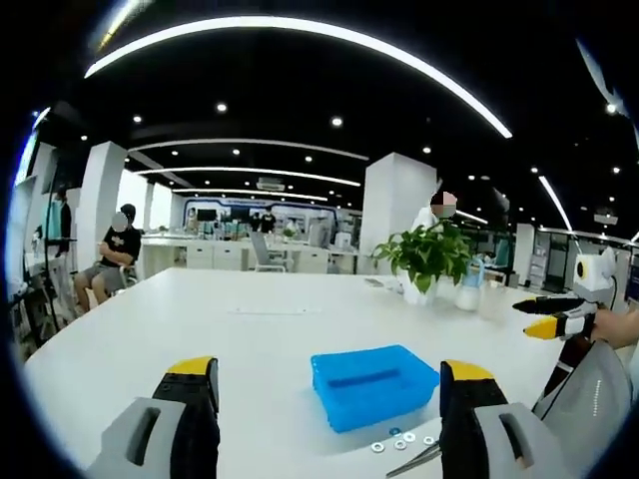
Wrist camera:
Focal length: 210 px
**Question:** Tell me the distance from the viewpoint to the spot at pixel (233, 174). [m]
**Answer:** approximately 4.537 m

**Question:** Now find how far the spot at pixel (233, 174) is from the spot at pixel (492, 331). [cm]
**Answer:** approximately 554.6 cm

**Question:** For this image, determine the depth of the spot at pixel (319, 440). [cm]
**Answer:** approximately 18.5 cm

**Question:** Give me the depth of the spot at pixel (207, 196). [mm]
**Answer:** approximately 4898 mm

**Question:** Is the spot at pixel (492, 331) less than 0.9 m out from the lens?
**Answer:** yep

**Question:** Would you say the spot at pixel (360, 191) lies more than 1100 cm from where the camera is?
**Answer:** nope

